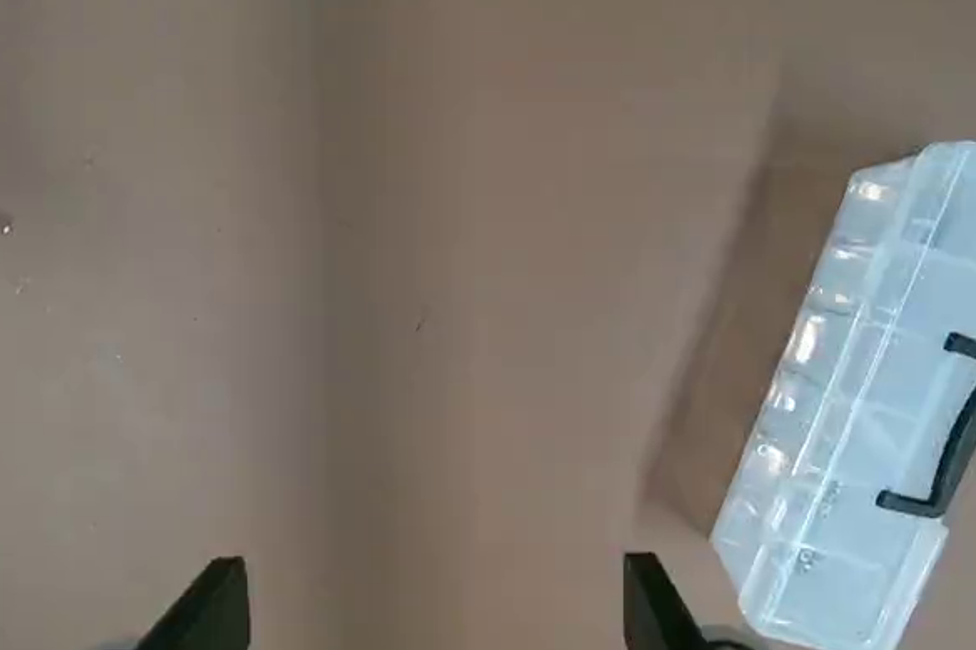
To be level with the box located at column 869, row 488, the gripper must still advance 0.301 meters.
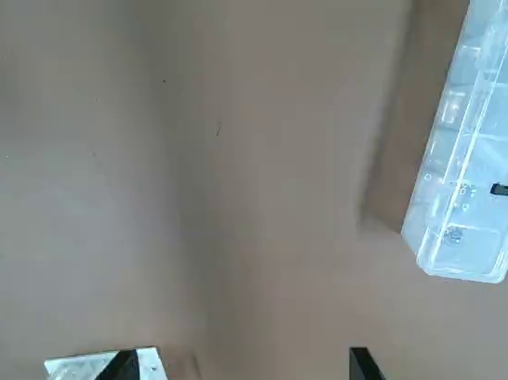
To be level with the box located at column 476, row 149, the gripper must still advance 0.292 meters.
